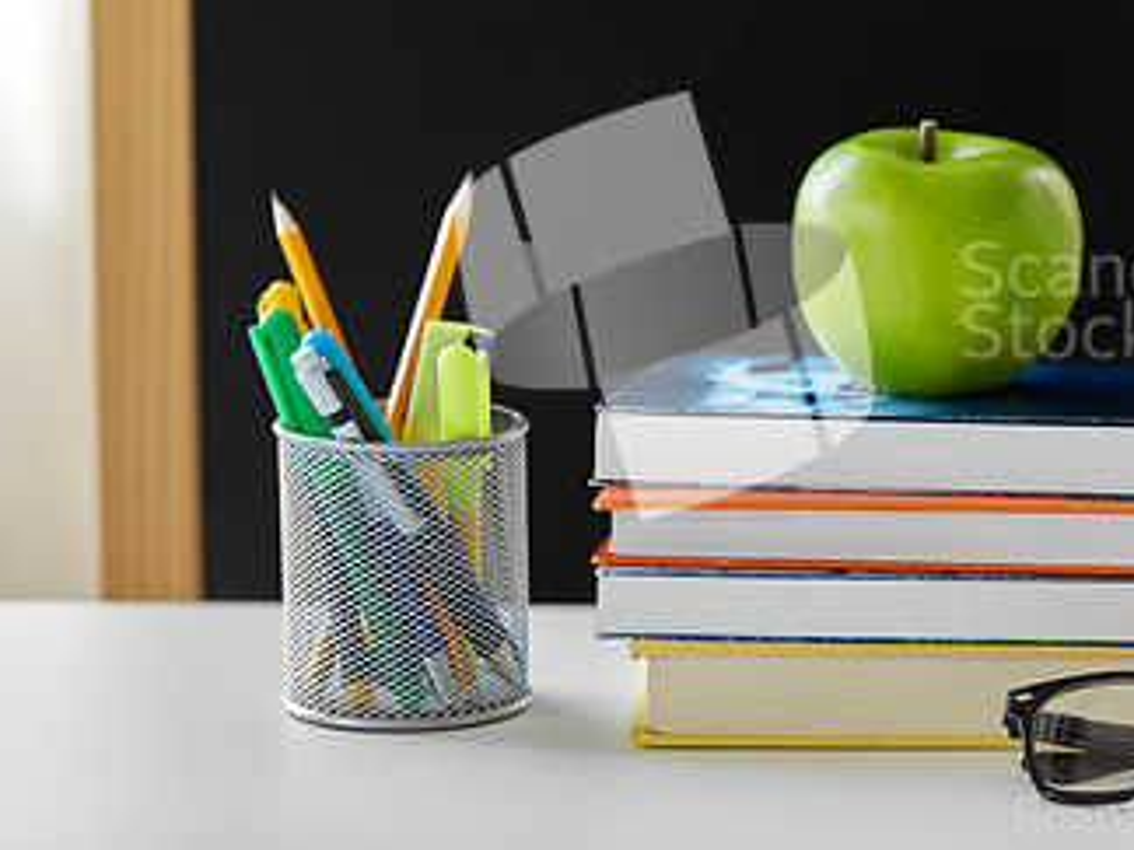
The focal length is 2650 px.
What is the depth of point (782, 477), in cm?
78.5
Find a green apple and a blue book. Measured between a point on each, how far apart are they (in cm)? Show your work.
Green apple: at (936, 257), depth ~ 79.9 cm
Blue book: at (953, 431), depth ~ 78.5 cm
Gap across the image ~ 5.2 cm
Depth gap = 79.9 - 78.5 = 1.4 cm
Distance = sqrt(gap across the image**2 + depth gap**2) = sqrt(5.2**2 + 1.4**2) = 5.4 cm
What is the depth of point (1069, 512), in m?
0.781
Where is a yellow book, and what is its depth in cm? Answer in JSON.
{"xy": [876, 687], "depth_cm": 79.2}
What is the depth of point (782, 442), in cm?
78.6
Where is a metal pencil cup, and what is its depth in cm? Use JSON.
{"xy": [407, 578], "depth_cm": 78.6}
